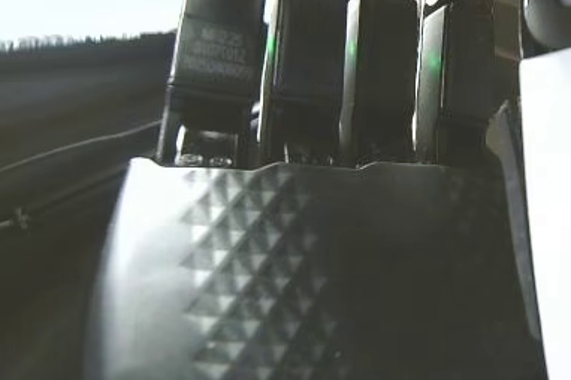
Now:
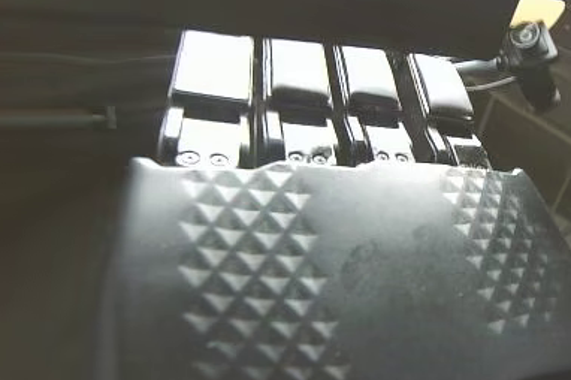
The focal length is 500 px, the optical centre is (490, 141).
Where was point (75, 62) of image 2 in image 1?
out of view
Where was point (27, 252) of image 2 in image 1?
out of view
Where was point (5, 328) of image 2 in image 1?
out of view
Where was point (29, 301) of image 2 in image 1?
out of view
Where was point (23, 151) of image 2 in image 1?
out of view
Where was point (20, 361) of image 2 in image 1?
out of view
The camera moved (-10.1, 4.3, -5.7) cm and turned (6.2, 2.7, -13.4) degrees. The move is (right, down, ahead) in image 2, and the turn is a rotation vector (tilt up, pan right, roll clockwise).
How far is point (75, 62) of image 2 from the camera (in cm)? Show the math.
Same point in image 1: out of view, so can't triangulate
Estimated depth ≈ 49.4 cm
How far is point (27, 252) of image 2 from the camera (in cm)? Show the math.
Same point in image 1: out of view, so can't triangulate
Estimated depth ≈ 39.0 cm
